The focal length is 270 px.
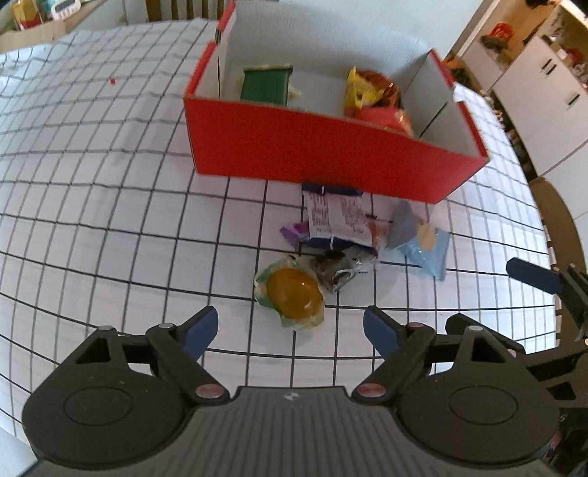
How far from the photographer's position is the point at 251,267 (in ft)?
0.801

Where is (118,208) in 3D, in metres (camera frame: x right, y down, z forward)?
(-0.173, -0.036, 0.237)

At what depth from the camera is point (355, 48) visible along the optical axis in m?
0.302

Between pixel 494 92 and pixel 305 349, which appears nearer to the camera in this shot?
pixel 305 349

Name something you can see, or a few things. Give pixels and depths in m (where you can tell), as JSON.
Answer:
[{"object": "open red cardboard box", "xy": [331, 161], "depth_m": 0.236}, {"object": "black-grid white tablecloth", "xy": [92, 184], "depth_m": 0.239}, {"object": "white printed wrapper", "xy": [336, 218], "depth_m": 0.248}, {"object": "clear-wrapped orange round sweet", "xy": [292, 294]}, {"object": "green packet", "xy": [265, 85], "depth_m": 0.248}]

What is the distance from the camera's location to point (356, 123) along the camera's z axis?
0.181 meters

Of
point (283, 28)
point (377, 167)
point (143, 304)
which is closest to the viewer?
point (143, 304)

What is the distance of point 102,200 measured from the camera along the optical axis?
0.773ft

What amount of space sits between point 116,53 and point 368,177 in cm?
45.9

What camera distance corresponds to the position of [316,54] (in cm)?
31.5

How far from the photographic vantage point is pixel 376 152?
0.214 m

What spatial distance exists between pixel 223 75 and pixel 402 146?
225 mm

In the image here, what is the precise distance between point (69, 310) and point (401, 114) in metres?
0.395

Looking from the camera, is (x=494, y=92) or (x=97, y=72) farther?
(x=494, y=92)

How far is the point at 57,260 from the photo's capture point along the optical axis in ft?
0.675

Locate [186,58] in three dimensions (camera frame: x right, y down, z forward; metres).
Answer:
(-0.157, -0.280, 0.324)

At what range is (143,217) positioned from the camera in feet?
0.784

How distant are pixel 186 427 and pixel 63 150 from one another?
0.367 meters
